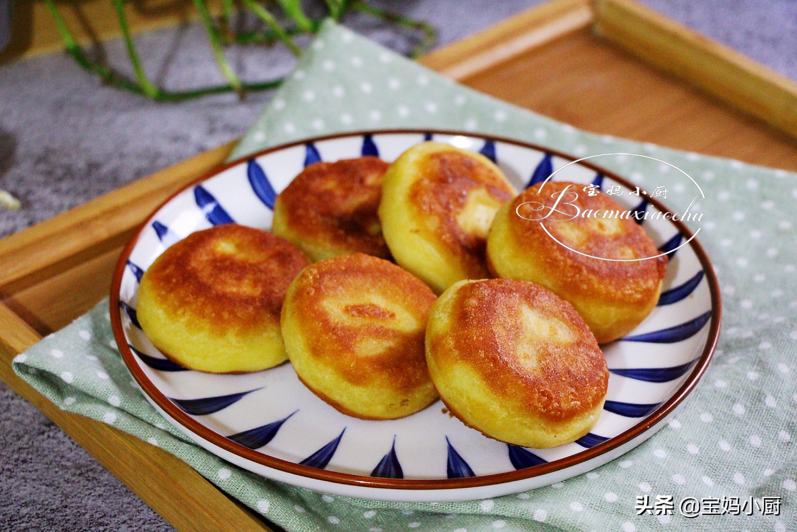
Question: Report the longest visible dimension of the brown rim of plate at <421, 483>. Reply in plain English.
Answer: Along its longest axis, the brown rim of plate at <421, 483> measures 20.0 centimetres.

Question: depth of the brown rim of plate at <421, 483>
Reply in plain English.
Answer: From the lens, the brown rim of plate at <421, 483> is about 34.7 centimetres away.

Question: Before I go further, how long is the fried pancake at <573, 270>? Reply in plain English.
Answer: At its longest, the fried pancake at <573, 270> measures roughly 6.8 centimetres.

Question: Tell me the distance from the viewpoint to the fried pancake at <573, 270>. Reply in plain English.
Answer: The fried pancake at <573, 270> lies at roughly 39.3 centimetres from the camera.

